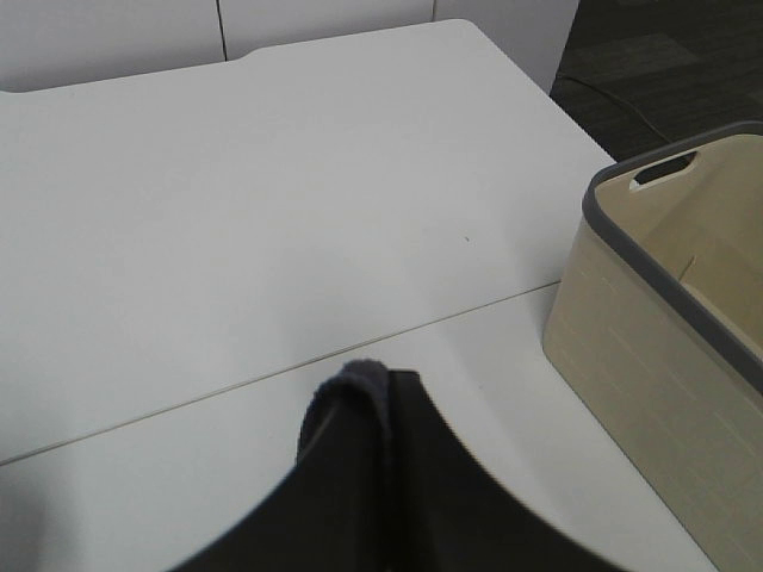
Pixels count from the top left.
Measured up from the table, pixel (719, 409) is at 0.150 metres.
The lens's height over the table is 0.519 metres.
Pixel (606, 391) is 0.050 metres above the table.
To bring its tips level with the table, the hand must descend 0.408 metres.
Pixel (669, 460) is 0.055 metres above the table.
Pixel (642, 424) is 0.060 metres above the table.
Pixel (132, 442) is 0.000 metres above the table.
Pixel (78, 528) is 0.000 metres above the table.
